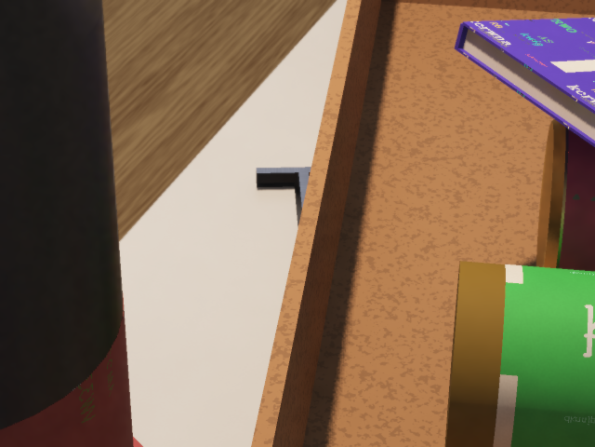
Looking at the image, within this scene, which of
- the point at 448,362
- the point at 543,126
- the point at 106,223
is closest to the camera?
the point at 106,223

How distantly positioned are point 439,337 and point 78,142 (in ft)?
1.00

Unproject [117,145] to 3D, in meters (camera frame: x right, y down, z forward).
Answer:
(-0.228, -0.099, 1.986)

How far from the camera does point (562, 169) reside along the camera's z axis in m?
0.56

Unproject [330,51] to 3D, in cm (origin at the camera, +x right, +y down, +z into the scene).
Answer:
(1.6, -8.5, 77.5)

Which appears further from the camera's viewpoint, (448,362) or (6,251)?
(448,362)

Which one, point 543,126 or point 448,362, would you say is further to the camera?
point 543,126

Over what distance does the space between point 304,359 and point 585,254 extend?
4.49 inches

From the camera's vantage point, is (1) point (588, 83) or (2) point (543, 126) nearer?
(1) point (588, 83)

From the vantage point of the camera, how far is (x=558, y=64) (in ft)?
1.79

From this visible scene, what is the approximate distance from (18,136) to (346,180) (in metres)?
0.37

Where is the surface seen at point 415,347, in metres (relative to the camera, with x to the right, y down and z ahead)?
(0.044, 0.046, 0.584)

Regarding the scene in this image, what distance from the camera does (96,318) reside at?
13.14 inches

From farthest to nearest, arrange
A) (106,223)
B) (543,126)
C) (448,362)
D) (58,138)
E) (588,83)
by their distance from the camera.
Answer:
(543,126) > (448,362) > (588,83) > (106,223) > (58,138)

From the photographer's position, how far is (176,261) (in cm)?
63.2

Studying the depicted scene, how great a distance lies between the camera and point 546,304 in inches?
19.63

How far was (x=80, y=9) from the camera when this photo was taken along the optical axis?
301 mm

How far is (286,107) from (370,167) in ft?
0.22

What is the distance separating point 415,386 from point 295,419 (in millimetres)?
78

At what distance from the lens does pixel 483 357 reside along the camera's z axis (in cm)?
49.2

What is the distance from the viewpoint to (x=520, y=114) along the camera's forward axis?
0.72 meters

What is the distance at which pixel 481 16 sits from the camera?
801 millimetres

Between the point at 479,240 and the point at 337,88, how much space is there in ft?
0.31
